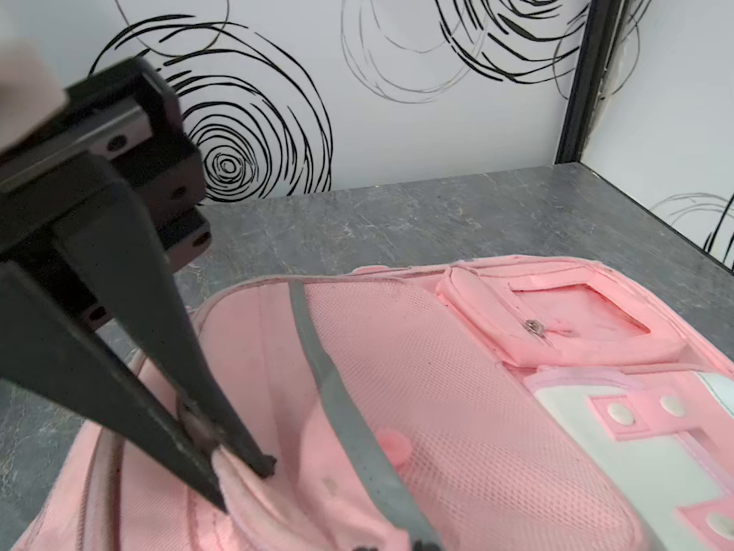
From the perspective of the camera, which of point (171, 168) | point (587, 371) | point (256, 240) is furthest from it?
point (256, 240)

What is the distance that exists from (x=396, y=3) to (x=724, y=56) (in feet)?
1.296

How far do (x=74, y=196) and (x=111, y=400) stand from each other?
0.148ft

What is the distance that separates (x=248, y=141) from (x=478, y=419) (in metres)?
0.561

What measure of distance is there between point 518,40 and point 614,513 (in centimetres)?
66.1

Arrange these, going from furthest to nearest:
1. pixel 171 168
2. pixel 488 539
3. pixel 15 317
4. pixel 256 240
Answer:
pixel 256 240, pixel 171 168, pixel 488 539, pixel 15 317

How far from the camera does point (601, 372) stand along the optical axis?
0.805ft

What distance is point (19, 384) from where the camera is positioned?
0.101 m

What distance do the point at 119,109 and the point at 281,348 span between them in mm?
114

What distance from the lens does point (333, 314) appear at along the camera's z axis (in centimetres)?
24.9

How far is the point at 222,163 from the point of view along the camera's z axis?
0.655 m

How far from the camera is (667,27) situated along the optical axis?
589 millimetres

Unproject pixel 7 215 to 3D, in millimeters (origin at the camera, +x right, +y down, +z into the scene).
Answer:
(-78, -12, 104)

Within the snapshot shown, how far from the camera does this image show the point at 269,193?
27.28 inches

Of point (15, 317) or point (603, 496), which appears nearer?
point (15, 317)

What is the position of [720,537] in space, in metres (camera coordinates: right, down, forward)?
(0.137, 0.095, 0.160)

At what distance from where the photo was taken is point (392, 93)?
65.6cm

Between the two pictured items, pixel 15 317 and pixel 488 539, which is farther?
pixel 488 539

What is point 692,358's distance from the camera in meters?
0.284

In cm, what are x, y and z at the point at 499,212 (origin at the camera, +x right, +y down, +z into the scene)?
(17.3, -7.5, 58.3)

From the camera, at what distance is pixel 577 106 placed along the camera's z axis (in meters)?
0.712

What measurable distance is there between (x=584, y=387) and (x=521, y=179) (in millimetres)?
476

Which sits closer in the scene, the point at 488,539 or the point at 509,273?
the point at 488,539
